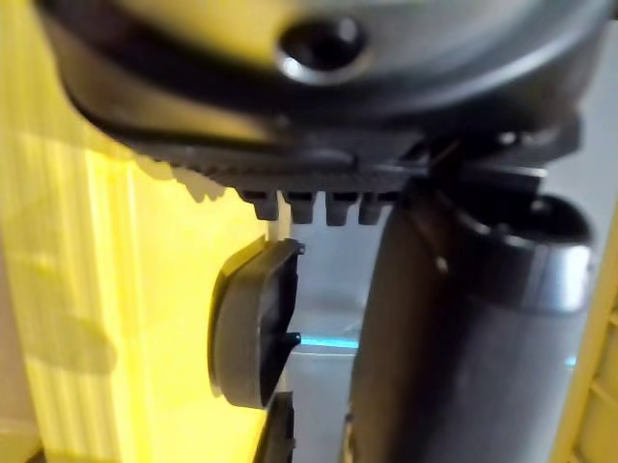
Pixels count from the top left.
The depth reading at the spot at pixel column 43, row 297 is 11.1 cm.
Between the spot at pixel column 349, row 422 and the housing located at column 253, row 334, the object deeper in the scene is the housing located at column 253, row 334.
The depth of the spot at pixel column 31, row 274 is 10.8 cm.
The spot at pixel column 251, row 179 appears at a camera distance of 7.2 cm.
